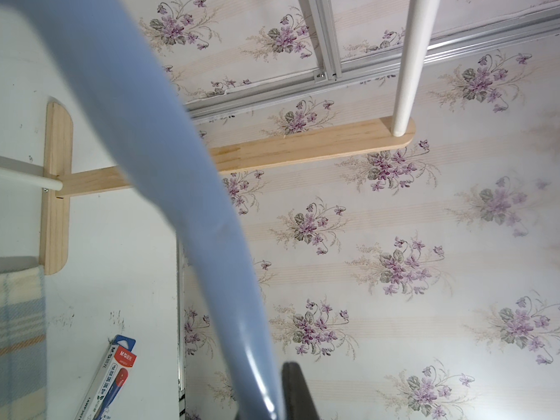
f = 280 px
- closer to camera (pixel column 314, row 219 vs pixel column 60, row 345): pixel column 60, row 345
- closer one (pixel column 106, row 287, pixel column 363, row 28): pixel column 106, row 287
- distance camera to pixel column 337, row 281: 0.627m
- true distance pixel column 377, row 334 to pixel column 337, row 281: 0.129m
- pixel column 556, row 343 depth estimate: 0.505m
- distance camera to pixel column 377, row 334: 0.590m
